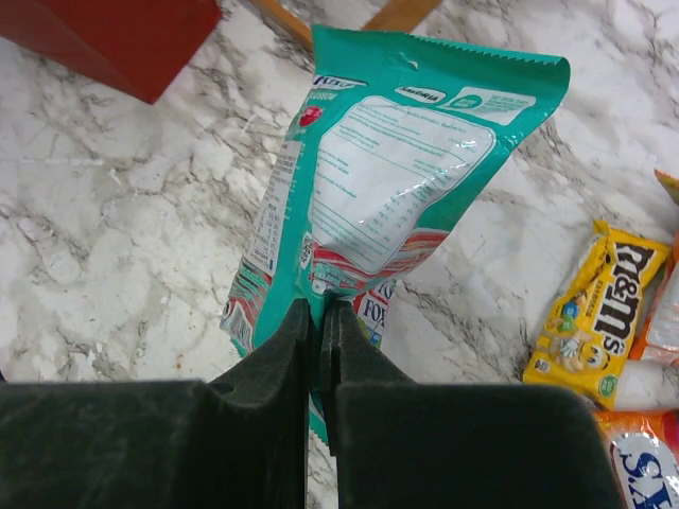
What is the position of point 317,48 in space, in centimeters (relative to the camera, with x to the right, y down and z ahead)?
(-1.1, -9.3, 18.6)

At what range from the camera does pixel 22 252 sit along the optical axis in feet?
1.236

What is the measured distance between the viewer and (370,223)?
126mm

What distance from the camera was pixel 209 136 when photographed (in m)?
0.374

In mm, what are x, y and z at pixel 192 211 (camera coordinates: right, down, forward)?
(-129, -39, 361)

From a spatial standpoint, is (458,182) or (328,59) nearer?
(458,182)

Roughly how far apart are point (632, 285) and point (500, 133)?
226 mm

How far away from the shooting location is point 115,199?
37.4 centimetres

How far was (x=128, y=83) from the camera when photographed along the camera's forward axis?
14.27 inches

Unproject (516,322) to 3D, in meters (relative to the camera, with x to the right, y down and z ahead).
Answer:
(0.128, 0.049, 0.305)

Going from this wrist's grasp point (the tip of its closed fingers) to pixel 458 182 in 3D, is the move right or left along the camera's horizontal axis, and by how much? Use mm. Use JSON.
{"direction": "right", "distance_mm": 41}

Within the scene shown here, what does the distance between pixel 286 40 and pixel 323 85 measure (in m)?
0.244

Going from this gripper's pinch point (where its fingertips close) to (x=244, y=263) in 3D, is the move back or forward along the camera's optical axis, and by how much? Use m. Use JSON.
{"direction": "forward", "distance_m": 0.055}

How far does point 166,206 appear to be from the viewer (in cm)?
36.5

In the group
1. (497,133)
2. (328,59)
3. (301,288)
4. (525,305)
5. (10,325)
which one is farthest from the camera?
(10,325)

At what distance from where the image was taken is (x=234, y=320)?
7.98 inches

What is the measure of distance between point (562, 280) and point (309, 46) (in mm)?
283

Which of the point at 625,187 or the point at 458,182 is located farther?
the point at 625,187

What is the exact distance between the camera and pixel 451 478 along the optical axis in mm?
30

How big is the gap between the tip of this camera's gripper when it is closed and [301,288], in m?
0.010

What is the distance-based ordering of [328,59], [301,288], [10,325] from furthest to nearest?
[10,325]
[328,59]
[301,288]

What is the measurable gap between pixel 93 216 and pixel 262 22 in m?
0.238

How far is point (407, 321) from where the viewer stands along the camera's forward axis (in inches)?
12.47

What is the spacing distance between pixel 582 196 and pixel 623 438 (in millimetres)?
171

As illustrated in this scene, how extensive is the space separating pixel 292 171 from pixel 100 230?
27.8 cm

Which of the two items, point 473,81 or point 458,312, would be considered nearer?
point 473,81

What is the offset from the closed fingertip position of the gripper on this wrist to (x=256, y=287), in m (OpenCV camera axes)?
(-0.032, -0.004, 0.042)
